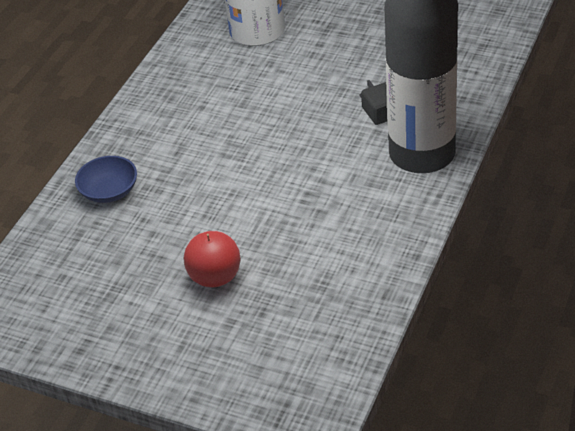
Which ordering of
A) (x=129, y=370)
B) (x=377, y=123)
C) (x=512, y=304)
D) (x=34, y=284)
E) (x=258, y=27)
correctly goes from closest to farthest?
(x=129, y=370) → (x=34, y=284) → (x=377, y=123) → (x=258, y=27) → (x=512, y=304)

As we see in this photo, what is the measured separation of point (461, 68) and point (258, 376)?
0.598 metres

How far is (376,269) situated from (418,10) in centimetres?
31.2

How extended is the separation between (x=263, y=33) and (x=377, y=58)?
171 mm

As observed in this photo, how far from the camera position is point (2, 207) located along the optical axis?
2.580m

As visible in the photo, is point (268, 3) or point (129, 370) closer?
point (129, 370)

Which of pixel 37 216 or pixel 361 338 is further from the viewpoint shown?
pixel 37 216

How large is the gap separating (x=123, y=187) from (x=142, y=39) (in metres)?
1.376

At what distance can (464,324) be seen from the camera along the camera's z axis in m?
2.260

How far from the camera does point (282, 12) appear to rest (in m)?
1.825

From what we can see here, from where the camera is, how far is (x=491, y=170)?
254.0cm

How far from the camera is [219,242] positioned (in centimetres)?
147.1

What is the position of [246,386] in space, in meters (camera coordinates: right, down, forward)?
(-0.046, 0.192, 1.394)

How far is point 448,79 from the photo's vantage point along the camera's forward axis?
1.521 metres

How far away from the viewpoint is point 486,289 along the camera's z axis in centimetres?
231.6

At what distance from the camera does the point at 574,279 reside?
7.598 ft

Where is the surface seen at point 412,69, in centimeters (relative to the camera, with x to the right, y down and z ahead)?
(15.1, -17.6, 149.9)
